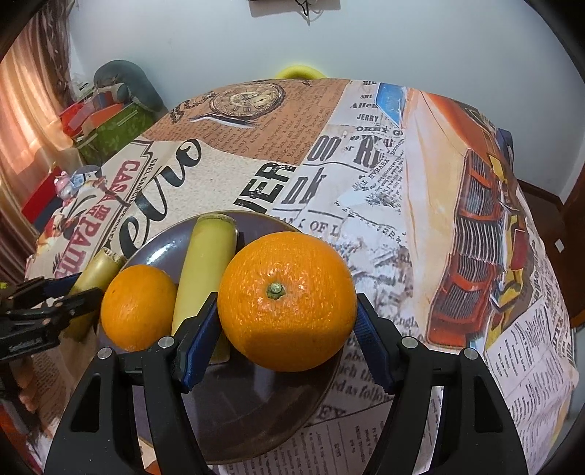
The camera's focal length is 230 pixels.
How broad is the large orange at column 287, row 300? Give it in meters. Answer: 0.063 meters
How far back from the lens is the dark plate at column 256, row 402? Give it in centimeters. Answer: 10.4 centimeters
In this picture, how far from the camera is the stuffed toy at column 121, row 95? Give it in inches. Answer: 34.3 inches
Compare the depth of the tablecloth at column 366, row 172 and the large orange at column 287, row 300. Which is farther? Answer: The tablecloth
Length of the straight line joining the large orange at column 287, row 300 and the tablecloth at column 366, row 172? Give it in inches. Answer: 7.1 inches
